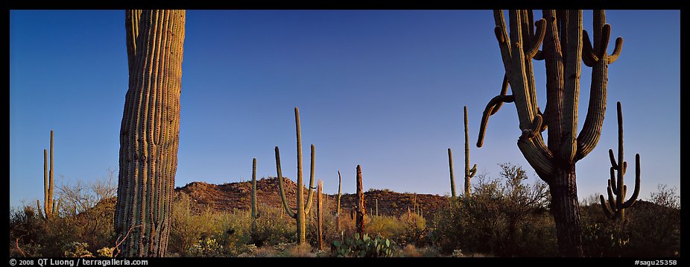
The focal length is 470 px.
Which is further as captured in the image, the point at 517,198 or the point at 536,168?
the point at 517,198

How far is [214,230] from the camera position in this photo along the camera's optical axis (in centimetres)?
1423

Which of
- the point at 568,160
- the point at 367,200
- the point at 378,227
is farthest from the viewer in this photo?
the point at 367,200

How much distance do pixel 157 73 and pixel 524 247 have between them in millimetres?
8784

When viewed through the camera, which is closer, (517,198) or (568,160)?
(568,160)

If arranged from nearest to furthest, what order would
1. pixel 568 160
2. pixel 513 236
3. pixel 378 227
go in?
pixel 568 160, pixel 513 236, pixel 378 227

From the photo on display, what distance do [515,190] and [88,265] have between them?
918cm

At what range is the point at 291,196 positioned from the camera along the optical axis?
31.9 meters

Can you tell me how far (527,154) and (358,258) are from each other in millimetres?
4016

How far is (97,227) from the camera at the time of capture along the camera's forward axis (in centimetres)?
1216

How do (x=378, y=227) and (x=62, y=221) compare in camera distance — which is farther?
(x=378, y=227)

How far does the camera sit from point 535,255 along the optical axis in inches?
428

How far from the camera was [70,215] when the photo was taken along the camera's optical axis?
13.2 metres

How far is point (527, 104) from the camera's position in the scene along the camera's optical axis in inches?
382

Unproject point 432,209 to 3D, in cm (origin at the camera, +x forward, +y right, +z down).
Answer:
(2848, 526, 454)

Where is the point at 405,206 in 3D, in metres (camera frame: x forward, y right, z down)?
(30.58, 3.91, 4.68)

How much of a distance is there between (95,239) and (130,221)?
5.04 meters

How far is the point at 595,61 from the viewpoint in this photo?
10.2 metres

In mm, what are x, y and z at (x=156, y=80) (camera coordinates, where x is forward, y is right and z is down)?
(7562, -3011, -849)

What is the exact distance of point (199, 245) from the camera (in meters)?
12.1

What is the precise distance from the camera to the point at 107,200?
13539 millimetres

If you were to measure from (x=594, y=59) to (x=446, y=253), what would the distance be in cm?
557

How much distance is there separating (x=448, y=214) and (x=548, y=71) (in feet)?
14.7
